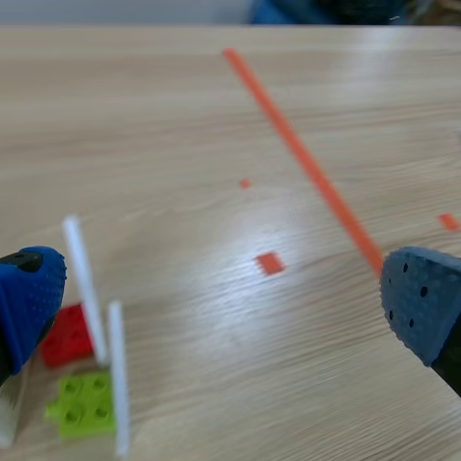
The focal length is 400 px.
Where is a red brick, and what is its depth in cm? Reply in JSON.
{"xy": [66, 337], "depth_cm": 24.7}
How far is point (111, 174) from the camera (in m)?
0.344
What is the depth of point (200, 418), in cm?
24.6
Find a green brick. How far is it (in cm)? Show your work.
Location: (84, 405)
Opposite edges: (46, 409), (113, 400)
Size in pixels = sqrt((113 - 46)^2 + (409 - 400)^2) = 68 px
Physical size: about 3.8 cm
Depth = focal length * physical size / size in pixels = 400 * 3.8 / 68 = 22.4 cm
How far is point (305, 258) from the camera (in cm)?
33.1
